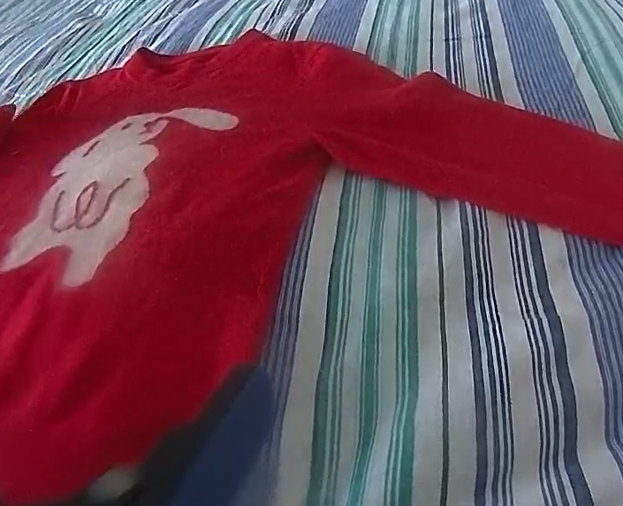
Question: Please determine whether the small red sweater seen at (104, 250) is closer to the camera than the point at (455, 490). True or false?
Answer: False.

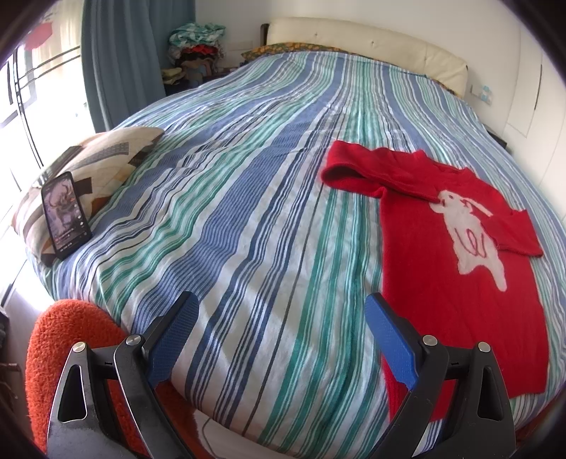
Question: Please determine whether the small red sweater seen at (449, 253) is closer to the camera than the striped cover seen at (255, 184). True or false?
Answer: True.

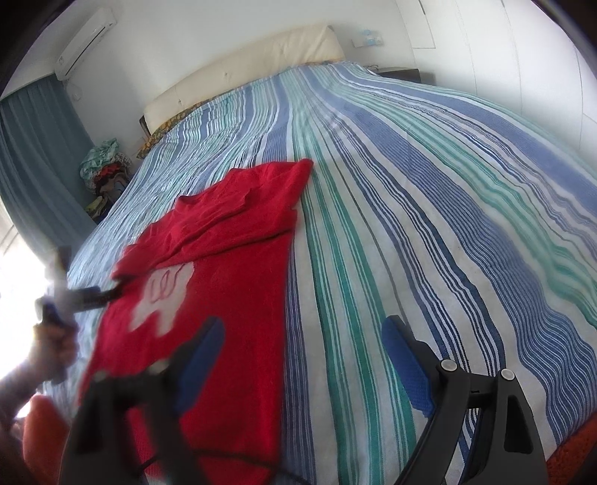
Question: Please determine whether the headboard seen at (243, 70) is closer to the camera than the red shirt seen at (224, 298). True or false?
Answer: False.

